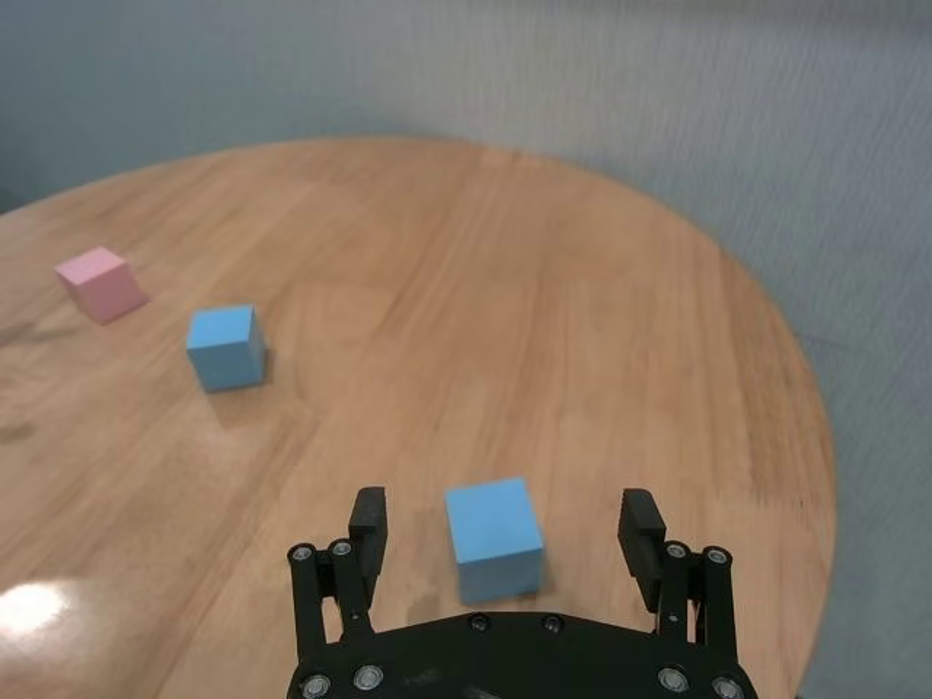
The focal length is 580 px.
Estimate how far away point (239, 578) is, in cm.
22.0
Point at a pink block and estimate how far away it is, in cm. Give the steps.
Pixel: (98, 280)
Edges: (83, 254), (119, 315)
Size in pixels = √((119 − 83)² + (315 − 254)²) = 71 px
Real size ≈ 4.2 cm
Depth = focal length × real size ÷ size in pixels = 580 × 4.2 ÷ 71 = 34.3 cm
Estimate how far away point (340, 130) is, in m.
0.614
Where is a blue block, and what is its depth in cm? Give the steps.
Pixel: (492, 523)
Edges: (488, 484), (506, 596)
Size in pixels = √((506 − 488)² + (596 − 484)²) = 113 px
Real size ≈ 4.1 cm
Depth = focal length × real size ÷ size in pixels = 580 × 4.1 ÷ 113 = 21.0 cm
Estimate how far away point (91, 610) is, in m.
0.212
